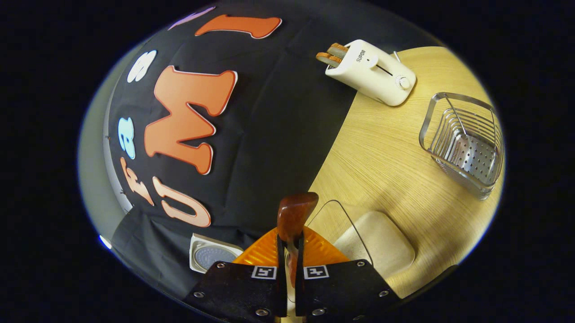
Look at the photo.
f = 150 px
1. Point to a light wooden table, then give the depth in inches.
382,152, 10.6 inches
2. Find the depth of the white toaster. Use inches. Leave out the unit.
6.9
3. Which is further into the scene, the point at 379,163 or the point at 344,155?
point at 344,155
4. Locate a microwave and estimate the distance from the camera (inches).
microwave not found
